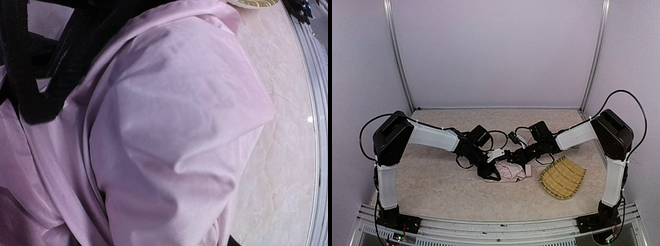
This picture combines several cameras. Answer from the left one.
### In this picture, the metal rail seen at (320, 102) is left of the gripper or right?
right

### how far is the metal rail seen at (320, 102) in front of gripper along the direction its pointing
approximately 12.2 cm

